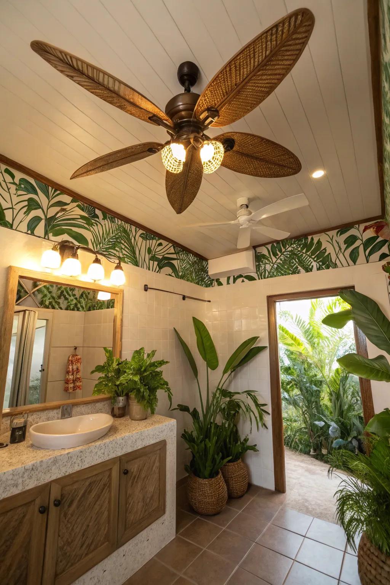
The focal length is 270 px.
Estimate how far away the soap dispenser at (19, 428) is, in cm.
161.4
